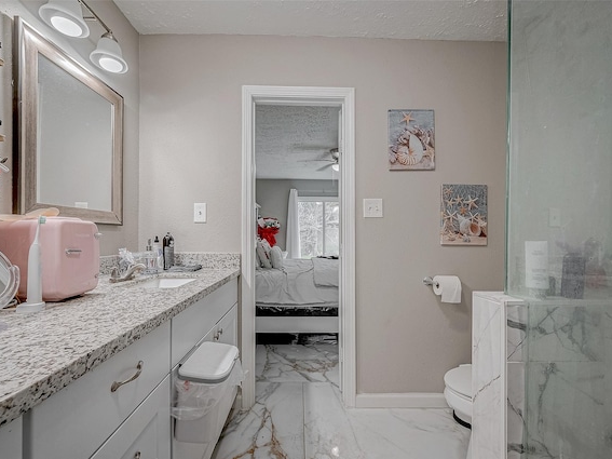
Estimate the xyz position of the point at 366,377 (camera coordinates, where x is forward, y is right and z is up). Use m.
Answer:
(1.94, 0.38, -0.92)

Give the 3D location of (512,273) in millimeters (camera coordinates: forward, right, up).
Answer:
(1147, 758, -163)

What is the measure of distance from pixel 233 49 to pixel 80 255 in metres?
1.55

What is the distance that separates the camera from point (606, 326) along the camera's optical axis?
2.62 feet

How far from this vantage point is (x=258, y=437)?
159cm

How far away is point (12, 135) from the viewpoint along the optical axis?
1115 mm

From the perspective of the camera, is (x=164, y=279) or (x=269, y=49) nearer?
(x=164, y=279)

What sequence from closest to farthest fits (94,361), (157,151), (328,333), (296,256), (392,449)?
(94,361), (392,449), (157,151), (328,333), (296,256)

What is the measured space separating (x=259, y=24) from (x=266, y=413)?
7.47 feet

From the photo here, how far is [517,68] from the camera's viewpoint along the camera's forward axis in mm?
1074

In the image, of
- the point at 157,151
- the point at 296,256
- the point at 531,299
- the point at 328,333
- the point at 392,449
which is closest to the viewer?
the point at 531,299

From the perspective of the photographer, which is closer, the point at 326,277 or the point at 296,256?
the point at 326,277

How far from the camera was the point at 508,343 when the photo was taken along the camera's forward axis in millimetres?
1082

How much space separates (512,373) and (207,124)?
1.95m

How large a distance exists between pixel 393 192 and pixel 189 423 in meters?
1.58

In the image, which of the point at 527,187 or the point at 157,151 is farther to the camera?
the point at 157,151

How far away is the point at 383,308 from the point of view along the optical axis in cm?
195

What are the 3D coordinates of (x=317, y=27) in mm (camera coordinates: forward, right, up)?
(1861, 71, 1205)

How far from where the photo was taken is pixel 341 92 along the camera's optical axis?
1937mm

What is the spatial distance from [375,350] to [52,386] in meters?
1.78

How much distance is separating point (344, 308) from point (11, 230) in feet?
5.26

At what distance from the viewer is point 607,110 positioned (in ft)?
2.60

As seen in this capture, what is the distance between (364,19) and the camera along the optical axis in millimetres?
1795
